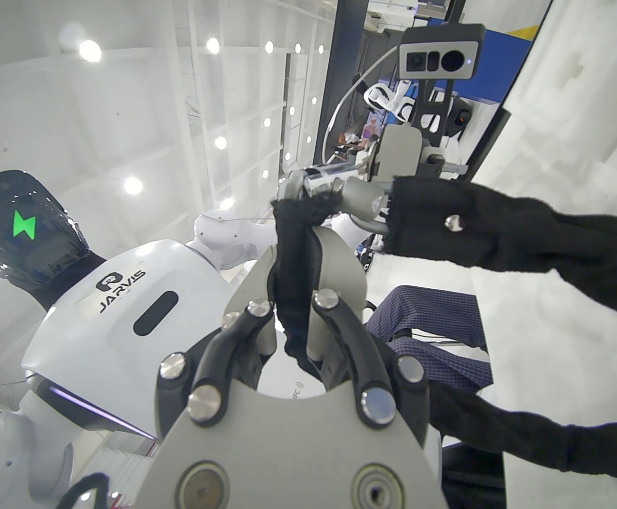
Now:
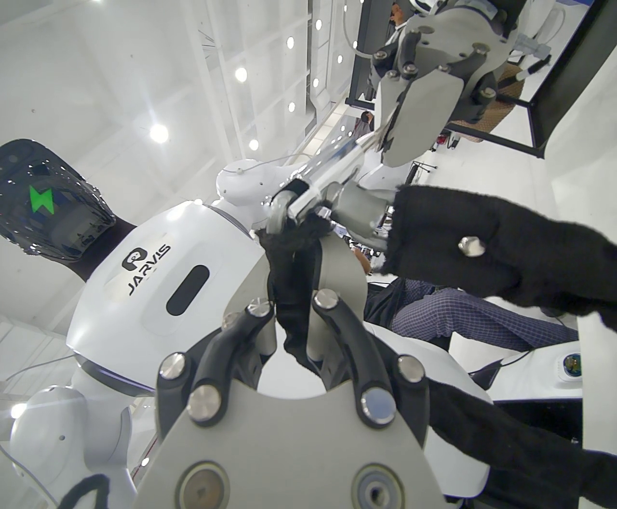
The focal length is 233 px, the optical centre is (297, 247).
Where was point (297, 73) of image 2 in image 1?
[271, 147]
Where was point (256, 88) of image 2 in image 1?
[233, 156]
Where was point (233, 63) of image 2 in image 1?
[214, 133]
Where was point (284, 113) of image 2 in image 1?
[258, 179]
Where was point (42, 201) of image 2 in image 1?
[24, 227]
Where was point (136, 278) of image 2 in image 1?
[108, 298]
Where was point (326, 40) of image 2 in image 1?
[297, 124]
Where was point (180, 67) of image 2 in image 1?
[164, 130]
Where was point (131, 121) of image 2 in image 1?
[106, 171]
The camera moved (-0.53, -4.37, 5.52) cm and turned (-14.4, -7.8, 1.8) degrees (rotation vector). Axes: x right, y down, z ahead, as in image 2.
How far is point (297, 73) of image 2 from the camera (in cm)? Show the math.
In image 1: (271, 147)
Lens distortion: too large to triangulate
Estimated depth ≈ 560.2 cm
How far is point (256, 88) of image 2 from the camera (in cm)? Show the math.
In image 1: (233, 156)
Lens distortion: small
Corrected for the turn = (233, 156) rotated by (14.4, 7.8, -1.8) degrees = (256, 86)
Shift in y = 86 − 88 = -2 px, too small to triangulate
Estimated depth ≈ 476.2 cm
